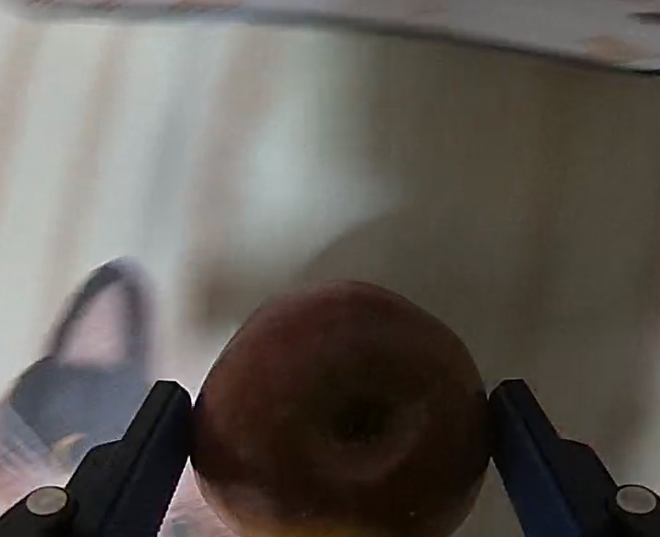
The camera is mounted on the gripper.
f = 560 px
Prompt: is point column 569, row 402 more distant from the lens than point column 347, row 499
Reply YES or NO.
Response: YES.

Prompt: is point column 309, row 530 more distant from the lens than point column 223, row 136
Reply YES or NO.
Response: NO.

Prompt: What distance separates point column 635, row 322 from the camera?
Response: 15.3 cm.

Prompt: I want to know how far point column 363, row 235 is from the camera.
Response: 15.3 cm.

